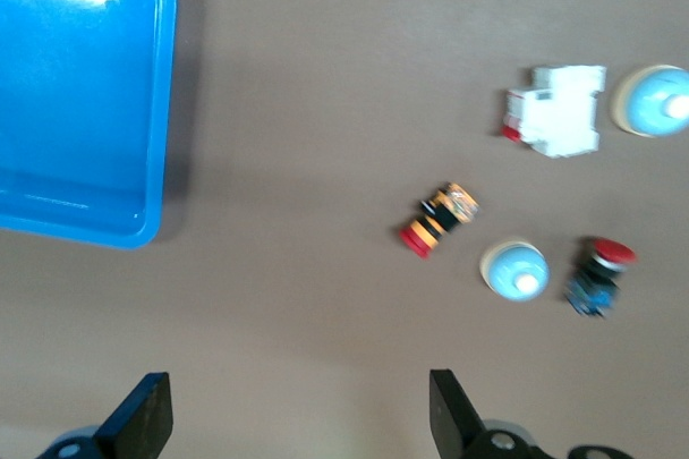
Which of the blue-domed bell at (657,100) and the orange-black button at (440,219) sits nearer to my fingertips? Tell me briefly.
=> The orange-black button.
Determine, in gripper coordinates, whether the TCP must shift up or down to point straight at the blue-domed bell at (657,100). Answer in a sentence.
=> To aim directly at the blue-domed bell at (657,100), the end effector must shift, in its own frame, up.
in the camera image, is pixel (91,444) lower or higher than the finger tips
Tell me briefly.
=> In the camera image, pixel (91,444) appears lower than the finger tips.
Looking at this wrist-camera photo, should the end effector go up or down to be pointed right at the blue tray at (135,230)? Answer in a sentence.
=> It has to go up to point at the blue tray at (135,230).
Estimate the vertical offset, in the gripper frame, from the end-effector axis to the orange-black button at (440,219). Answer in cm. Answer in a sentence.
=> For the arm to point straight at the orange-black button at (440,219), its up/down shift in the tool frame is 3 centimetres up.
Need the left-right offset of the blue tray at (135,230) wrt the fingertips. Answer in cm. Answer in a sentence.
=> It comes to 18 centimetres to the left.
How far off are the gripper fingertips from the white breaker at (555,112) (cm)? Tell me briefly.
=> Something like 34 centimetres.
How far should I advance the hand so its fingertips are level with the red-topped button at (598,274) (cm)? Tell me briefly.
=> About 29 centimetres, forward only.
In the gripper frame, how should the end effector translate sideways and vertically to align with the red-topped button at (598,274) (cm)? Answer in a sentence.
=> The alignment correction needed for the red-topped button at (598,274) in the end effector's frame is 30 centimetres to the right and 3 centimetres down.
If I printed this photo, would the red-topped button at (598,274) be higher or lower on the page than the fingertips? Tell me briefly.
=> In the photo, the red-topped button at (598,274) appears higher than the fingertips.
